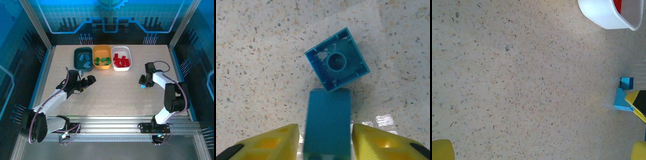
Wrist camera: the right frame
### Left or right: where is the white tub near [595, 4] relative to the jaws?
right

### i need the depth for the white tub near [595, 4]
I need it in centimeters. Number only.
28.8

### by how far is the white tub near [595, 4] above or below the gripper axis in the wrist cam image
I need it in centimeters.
up 5.3

